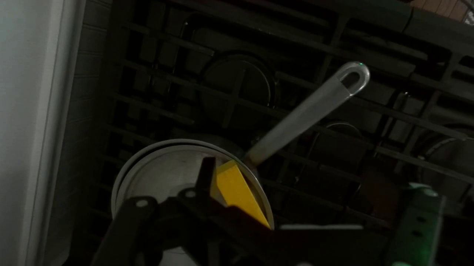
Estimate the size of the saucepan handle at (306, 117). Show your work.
Physical size ≈ 14.8 cm
Edge pixels: (254, 165), (365, 65)
Size in pixels = √((365 − 254)² + (165 − 65)²) = 149 px
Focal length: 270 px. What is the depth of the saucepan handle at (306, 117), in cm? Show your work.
Distance from the camera = focal length × physical size ÷ size in pixels = 270 × 14.8 ÷ 149 = 26.8 cm
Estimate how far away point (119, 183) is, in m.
0.317
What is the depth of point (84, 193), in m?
0.443
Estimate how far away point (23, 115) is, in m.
0.415
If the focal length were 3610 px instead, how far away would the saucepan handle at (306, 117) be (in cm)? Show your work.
Distance from the camera = focal length × physical size ÷ size in pixels = 3610 × 14.8 ÷ 149 = 358.6 cm
